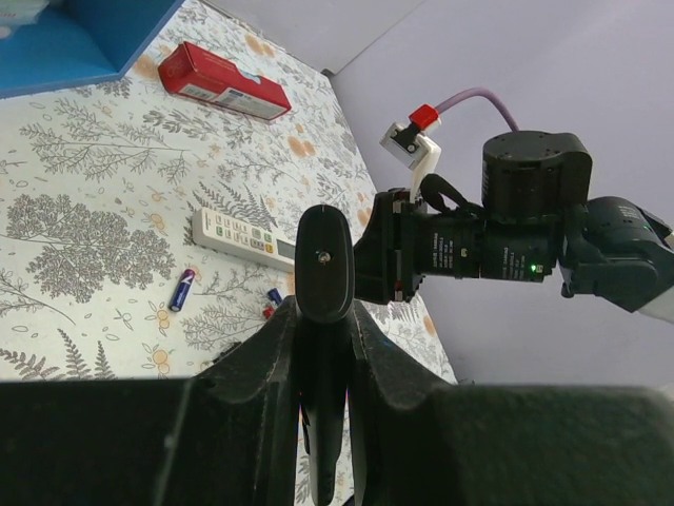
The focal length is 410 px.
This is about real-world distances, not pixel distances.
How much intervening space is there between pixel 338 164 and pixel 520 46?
1.315 feet

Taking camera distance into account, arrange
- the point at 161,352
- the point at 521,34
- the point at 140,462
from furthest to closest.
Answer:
the point at 521,34 > the point at 161,352 > the point at 140,462

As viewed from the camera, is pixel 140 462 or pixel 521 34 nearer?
pixel 140 462

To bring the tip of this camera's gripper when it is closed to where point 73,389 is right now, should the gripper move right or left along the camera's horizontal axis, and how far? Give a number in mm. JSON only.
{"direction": "left", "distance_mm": 19}

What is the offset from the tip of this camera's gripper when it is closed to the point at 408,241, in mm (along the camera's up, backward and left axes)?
(31, -202, -69)

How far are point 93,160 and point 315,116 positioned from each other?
0.491 meters

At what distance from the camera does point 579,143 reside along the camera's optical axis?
28.8 centimetres

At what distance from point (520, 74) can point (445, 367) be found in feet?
1.841

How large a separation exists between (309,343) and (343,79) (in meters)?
0.961

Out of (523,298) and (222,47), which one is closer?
(222,47)

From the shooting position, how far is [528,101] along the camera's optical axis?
0.750 m

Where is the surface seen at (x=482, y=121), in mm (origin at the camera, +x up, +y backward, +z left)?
(261, -794, -298)

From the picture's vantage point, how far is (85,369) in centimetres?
28.7

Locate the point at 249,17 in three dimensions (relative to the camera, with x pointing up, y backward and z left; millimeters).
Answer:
(423, -725, 141)

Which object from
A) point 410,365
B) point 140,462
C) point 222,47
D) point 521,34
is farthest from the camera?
point 521,34

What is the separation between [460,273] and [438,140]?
559mm

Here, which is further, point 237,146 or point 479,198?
point 479,198

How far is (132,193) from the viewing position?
1.245 feet

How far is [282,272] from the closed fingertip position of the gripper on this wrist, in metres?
0.361

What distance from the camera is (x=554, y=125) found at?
728 millimetres

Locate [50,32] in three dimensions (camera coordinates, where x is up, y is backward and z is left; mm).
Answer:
(201, -365, 249)

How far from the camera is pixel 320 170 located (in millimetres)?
702

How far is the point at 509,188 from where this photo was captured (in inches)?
11.73

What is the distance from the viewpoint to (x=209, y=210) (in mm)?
422

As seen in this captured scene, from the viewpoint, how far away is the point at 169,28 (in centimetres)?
53.0

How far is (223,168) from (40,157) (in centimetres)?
20.5

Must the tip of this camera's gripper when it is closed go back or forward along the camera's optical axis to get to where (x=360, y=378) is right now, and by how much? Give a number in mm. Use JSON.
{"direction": "back", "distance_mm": 71}
